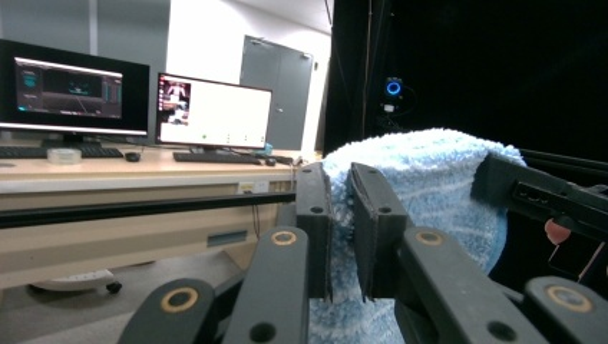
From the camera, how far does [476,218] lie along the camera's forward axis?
0.166m

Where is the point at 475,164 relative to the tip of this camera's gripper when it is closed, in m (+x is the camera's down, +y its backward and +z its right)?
(-0.012, -0.048, 0.079)

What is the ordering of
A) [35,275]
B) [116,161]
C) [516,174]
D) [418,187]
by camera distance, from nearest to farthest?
[418,187] → [516,174] → [35,275] → [116,161]

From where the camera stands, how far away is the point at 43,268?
1140 mm

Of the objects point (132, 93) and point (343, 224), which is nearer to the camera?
point (343, 224)

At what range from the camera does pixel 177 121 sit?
1.612 meters

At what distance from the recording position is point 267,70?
15.864 feet

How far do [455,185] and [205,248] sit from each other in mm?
1518

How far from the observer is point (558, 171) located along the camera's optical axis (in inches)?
38.30

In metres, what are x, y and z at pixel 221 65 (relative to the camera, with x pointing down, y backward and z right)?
(-1.502, -4.354, -1.162)

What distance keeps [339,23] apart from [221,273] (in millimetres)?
1545

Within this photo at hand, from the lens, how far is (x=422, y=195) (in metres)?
0.135

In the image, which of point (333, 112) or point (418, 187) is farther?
point (333, 112)

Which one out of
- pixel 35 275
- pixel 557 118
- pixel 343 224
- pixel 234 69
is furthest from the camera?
pixel 234 69

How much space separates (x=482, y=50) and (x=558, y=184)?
4.010 feet

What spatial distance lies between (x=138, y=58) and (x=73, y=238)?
994 millimetres

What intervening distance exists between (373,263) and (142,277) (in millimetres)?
2012

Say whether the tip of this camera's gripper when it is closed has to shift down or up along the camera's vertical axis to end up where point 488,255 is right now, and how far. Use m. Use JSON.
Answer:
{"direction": "down", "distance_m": 0.039}

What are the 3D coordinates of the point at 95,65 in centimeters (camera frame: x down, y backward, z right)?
(-48.3, -139.2, -94.3)

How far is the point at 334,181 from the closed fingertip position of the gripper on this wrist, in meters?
0.015

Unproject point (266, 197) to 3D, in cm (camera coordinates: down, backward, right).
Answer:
(9.7, -122.4, -15.1)

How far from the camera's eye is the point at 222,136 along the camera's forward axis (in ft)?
5.787

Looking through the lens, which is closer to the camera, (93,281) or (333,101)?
(333,101)

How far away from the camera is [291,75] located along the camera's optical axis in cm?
508.1

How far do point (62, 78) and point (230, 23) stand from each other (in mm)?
3363

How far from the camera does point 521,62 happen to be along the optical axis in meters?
1.056

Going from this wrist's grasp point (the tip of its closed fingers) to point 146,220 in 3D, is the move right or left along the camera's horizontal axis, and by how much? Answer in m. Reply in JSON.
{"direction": "left", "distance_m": 0.682}
